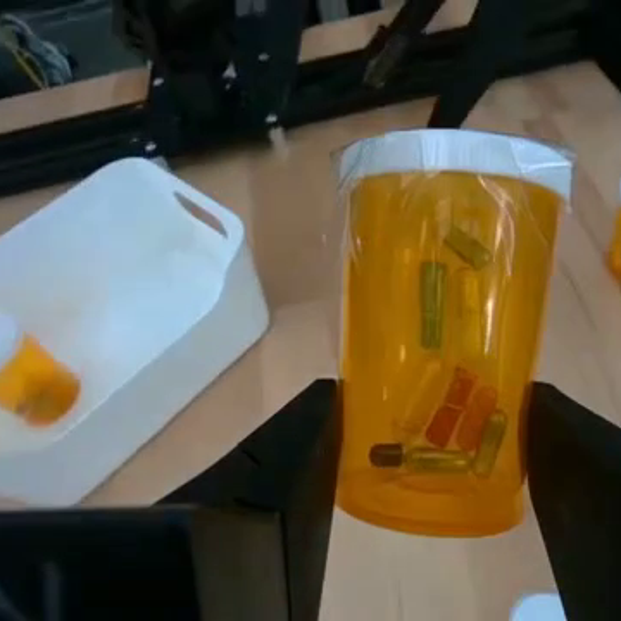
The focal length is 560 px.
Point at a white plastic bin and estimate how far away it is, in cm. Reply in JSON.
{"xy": [66, 328], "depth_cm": 39.8}
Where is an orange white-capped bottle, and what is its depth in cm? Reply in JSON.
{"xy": [447, 328], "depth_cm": 9.4}
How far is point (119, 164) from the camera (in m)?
0.375
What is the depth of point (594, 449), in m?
0.079
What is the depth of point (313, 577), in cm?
8.2
